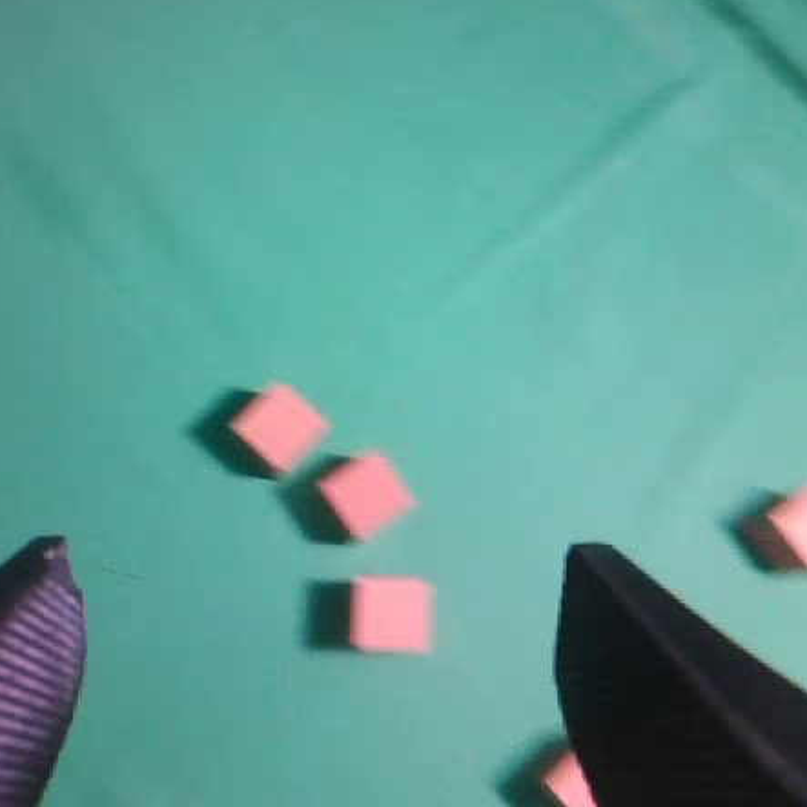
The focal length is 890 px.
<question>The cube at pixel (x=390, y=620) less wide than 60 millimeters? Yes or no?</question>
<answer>Yes.</answer>
